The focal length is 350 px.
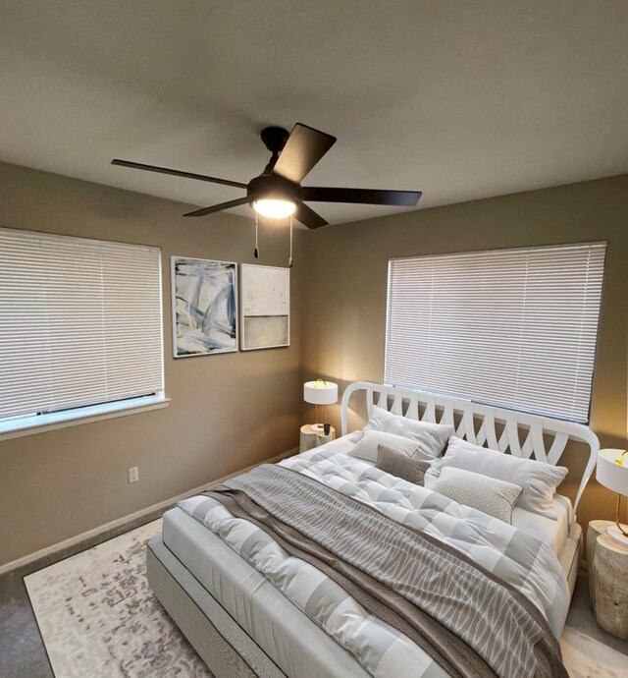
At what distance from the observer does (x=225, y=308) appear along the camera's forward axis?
10.9 ft

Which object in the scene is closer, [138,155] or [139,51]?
[139,51]

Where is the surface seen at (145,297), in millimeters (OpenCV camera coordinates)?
(-1378, -342, 2836)

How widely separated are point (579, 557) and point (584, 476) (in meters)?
0.56

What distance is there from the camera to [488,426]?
8.88 feet

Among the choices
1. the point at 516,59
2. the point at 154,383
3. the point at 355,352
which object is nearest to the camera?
the point at 516,59

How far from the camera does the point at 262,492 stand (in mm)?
2123

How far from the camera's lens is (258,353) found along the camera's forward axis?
3.68 m

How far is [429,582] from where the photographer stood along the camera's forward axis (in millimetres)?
1453

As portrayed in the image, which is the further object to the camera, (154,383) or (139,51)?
(154,383)

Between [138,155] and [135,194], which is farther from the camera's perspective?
[135,194]

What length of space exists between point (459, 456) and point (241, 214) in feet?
9.19

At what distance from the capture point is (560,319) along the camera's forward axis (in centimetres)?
245

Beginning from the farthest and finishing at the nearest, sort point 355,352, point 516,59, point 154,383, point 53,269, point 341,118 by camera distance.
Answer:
point 355,352
point 154,383
point 53,269
point 341,118
point 516,59

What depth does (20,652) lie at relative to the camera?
178 cm

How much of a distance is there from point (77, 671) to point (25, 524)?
111cm

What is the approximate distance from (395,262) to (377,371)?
3.55 feet

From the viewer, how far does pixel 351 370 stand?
12.1 ft

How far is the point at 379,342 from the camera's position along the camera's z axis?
136 inches

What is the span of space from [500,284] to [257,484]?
2.32m

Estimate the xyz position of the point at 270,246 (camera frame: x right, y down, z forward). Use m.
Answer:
(-0.46, -0.98, 3.65)

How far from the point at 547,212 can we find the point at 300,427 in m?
3.06

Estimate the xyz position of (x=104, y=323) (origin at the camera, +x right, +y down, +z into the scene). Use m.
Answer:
(-1.60, -0.12, 2.64)
